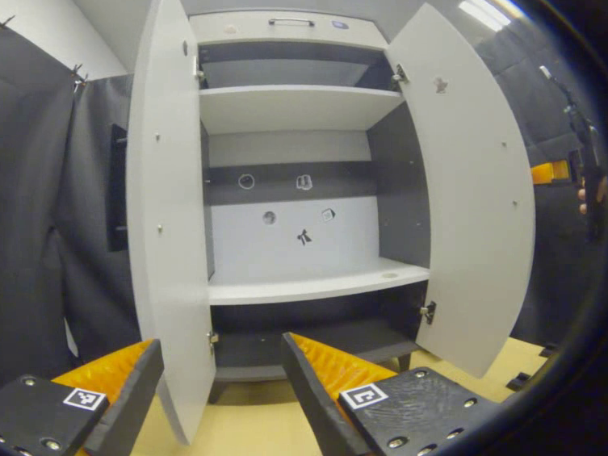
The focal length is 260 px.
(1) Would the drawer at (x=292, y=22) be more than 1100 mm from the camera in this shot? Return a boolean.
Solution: false
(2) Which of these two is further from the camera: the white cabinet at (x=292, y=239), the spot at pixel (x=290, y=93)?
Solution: The white cabinet at (x=292, y=239).
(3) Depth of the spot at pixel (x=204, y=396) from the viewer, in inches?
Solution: Its depth is about 12.7 in.
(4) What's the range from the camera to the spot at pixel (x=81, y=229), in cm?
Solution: Roughly 69.2 cm.
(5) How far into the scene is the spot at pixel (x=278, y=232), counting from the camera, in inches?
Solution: Looks like 29.8 in.
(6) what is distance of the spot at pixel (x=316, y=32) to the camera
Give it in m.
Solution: 0.468 m, roughly.
